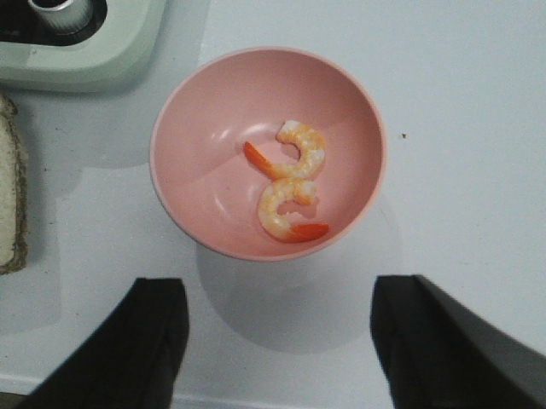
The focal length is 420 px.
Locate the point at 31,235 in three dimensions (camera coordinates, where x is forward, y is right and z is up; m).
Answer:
(0.289, -0.163, -0.028)

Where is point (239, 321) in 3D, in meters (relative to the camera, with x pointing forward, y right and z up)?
(0.265, -0.020, -0.080)

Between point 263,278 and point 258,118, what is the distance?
0.359ft

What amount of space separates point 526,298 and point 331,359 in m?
0.13

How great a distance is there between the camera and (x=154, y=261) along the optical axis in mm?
280

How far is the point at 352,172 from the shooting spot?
0.867 ft

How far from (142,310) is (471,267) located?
0.24 meters

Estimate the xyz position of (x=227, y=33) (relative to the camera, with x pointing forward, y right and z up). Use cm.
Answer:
(34.1, -3.5, 13.0)

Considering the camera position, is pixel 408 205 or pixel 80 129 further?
pixel 80 129

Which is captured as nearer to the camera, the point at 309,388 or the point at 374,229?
the point at 309,388

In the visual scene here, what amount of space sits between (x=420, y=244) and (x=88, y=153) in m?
0.24

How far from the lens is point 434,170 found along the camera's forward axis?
294 millimetres

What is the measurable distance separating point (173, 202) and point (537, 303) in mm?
231

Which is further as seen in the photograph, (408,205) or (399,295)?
(408,205)

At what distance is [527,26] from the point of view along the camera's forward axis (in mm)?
333

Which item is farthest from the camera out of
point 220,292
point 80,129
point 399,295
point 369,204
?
point 80,129

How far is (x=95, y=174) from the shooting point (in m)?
0.30

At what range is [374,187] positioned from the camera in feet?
0.75

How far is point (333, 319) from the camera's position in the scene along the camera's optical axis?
0.865ft

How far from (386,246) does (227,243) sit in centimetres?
10.9

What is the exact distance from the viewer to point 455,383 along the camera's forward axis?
0.243 ft

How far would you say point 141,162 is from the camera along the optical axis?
0.30m

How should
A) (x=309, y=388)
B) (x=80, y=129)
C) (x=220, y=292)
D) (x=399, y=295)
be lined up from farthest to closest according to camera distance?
(x=80, y=129) → (x=220, y=292) → (x=309, y=388) → (x=399, y=295)
